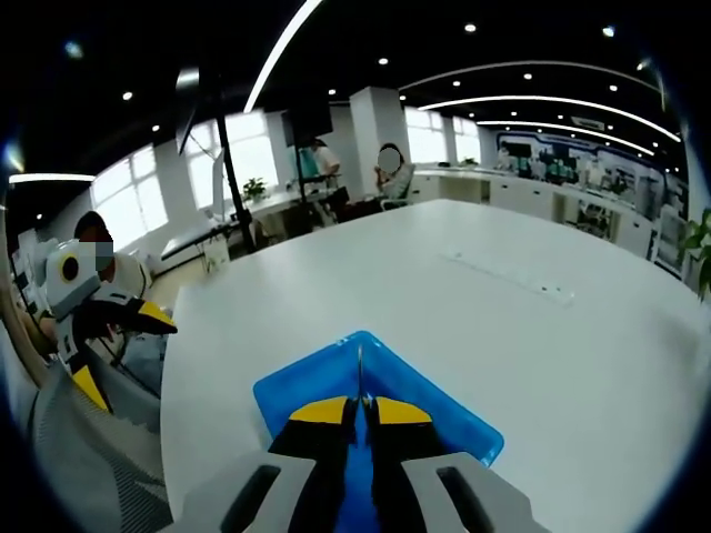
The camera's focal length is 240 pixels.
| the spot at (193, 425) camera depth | 18.1 centimeters |
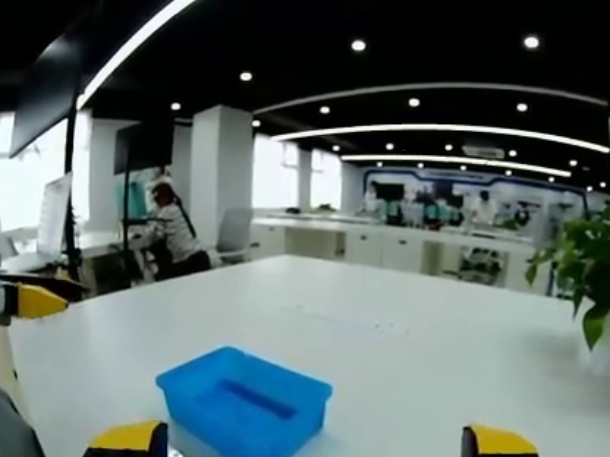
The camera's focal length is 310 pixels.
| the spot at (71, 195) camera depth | 78.5 centimeters |
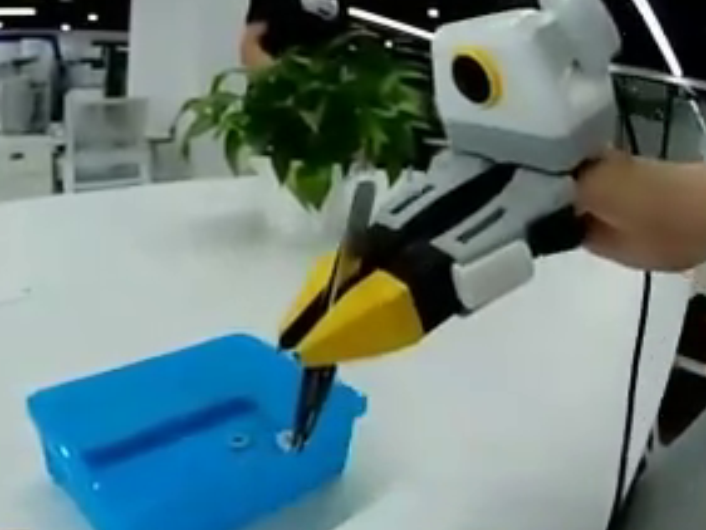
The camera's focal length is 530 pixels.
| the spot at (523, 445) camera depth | 36.5 centimeters |
